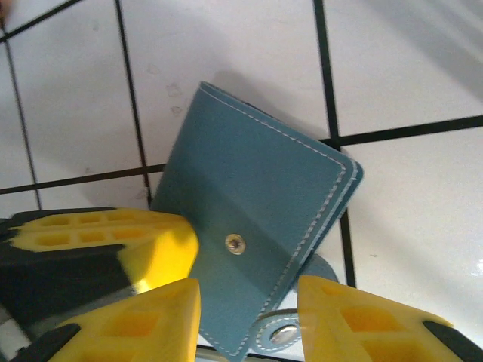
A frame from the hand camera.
<question>End effector frame, image vertical: up or down toward the wallet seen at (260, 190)?</question>
<answer>up</answer>
<question>From the fingertips, how far forward (along the gripper axis) is the wallet? (Unit: mm)</question>
<answer>33</answer>
<question>sideways move needed to align with the wallet? (Unit: mm)</question>
<answer>right by 5</answer>
